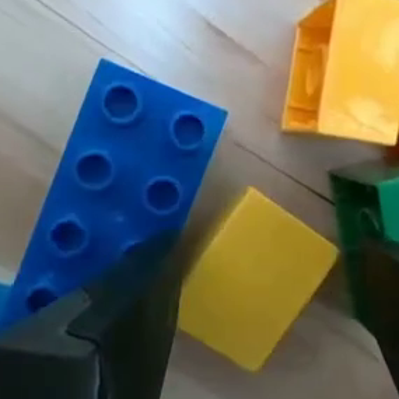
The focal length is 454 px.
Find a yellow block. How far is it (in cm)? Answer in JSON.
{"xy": [252, 273], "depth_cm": 11.2}
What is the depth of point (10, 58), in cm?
12.0
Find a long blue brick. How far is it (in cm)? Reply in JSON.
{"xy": [105, 189], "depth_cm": 10.4}
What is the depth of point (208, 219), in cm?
13.1
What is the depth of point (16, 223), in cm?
12.5
